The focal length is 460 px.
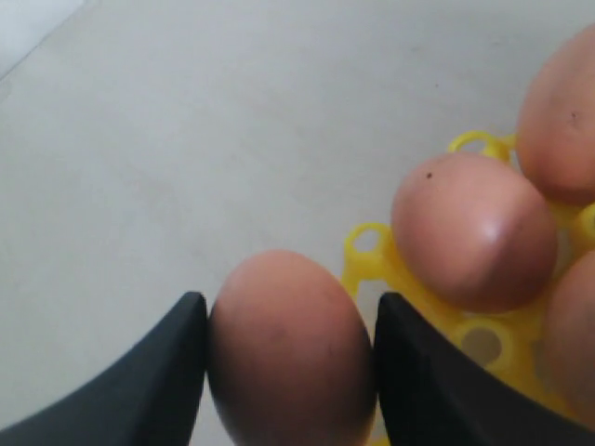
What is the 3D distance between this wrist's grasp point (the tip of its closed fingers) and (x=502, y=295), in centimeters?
5.8

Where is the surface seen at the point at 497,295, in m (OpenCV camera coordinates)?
(0.056, 0.025, 0.127)

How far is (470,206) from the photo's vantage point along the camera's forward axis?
4.97 inches

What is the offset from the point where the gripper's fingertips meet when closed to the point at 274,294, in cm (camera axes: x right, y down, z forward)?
(-0.4, -1.2, -1.8)

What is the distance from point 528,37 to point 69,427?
262mm

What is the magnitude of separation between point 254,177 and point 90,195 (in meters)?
0.133

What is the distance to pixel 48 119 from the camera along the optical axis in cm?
42.2

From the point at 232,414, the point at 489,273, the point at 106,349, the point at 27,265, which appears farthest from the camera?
the point at 27,265

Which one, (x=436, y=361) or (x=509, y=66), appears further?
(x=509, y=66)

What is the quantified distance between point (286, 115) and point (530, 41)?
0.139 m

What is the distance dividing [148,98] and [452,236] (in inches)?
12.10

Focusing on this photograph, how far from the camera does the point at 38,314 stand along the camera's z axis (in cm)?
27.1

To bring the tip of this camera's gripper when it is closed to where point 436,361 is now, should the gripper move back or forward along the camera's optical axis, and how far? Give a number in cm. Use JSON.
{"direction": "back", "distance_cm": 3.5}

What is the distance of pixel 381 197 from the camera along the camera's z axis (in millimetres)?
220

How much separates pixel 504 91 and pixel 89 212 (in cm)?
26.3

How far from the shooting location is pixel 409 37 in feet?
0.926

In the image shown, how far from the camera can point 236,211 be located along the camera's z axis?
0.837 feet

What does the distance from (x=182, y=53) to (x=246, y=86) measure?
0.340 feet

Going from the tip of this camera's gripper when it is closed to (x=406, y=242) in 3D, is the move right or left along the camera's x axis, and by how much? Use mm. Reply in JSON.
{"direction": "right", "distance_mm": 34}

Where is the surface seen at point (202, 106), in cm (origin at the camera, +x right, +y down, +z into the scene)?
(-6.8, -7.1, 33.2)

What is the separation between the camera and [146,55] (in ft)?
1.375

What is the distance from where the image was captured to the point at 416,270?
13.8cm

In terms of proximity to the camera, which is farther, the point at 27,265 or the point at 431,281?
the point at 27,265

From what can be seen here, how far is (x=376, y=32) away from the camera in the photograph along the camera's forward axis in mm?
298

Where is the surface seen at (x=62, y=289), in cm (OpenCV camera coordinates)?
(-13.9, 5.1, 27.5)

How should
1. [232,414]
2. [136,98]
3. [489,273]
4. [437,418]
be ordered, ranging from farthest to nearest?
1. [136,98]
2. [489,273]
3. [232,414]
4. [437,418]

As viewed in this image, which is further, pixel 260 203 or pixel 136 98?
pixel 136 98
